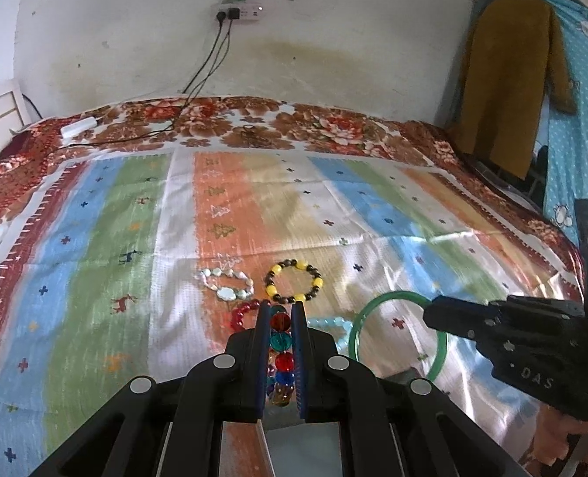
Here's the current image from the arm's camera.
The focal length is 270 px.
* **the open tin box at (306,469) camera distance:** 16.6 centimeters.
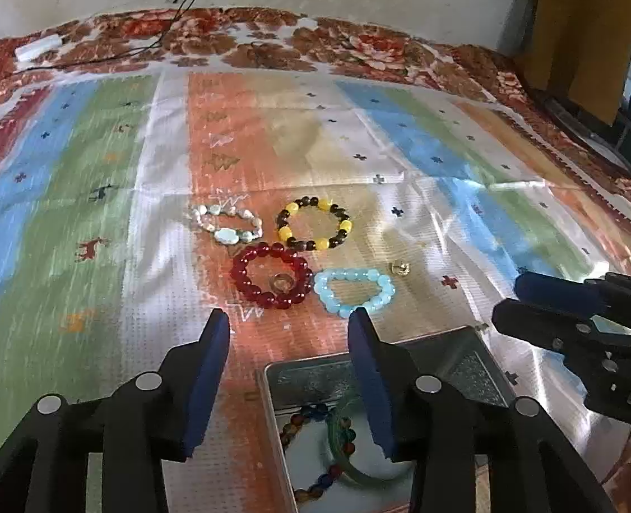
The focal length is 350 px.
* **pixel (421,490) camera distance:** 5.1 centimeters.
